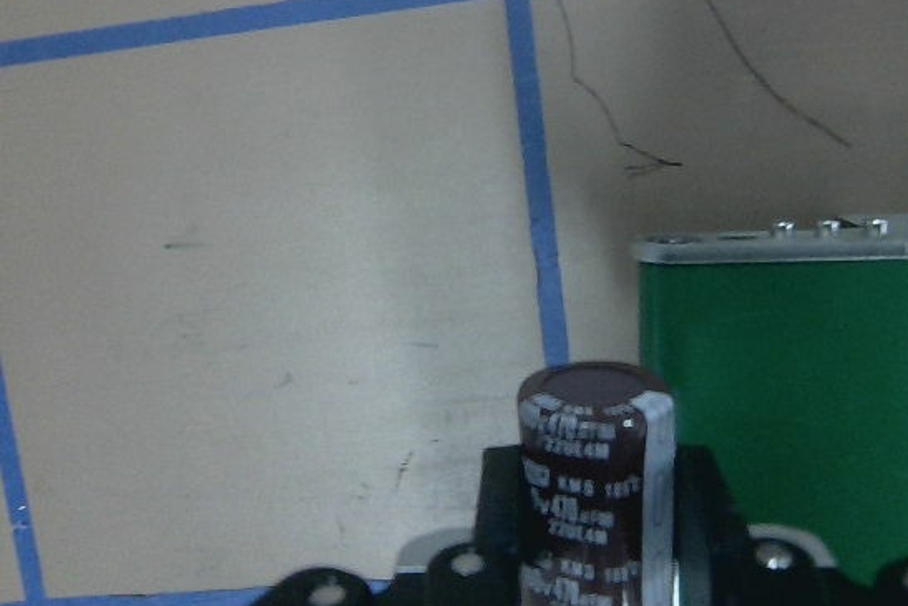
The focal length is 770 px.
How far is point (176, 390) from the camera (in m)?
0.323
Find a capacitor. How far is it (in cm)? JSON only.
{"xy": [595, 419], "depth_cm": 13.9}
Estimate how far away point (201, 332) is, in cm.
32.0
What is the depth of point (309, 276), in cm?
31.5
